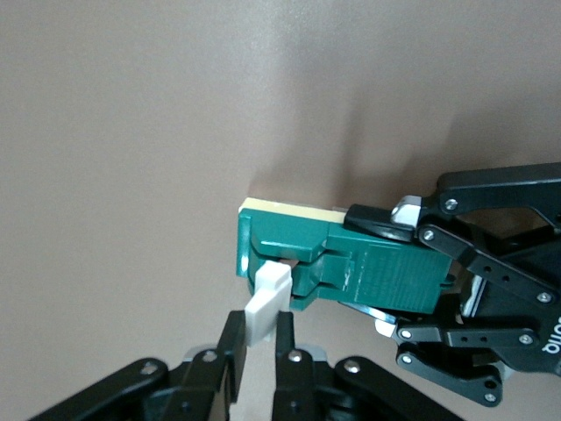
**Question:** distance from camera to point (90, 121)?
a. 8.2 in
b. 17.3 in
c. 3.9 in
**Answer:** a

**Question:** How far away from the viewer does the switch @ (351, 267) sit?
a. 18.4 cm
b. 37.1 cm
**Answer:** a

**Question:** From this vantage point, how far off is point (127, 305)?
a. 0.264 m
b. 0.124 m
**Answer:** a

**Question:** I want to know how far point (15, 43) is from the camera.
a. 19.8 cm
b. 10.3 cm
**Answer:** a

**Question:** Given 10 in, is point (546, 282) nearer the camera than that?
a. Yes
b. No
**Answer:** a

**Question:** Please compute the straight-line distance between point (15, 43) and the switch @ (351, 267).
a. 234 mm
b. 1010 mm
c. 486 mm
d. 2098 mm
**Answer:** a

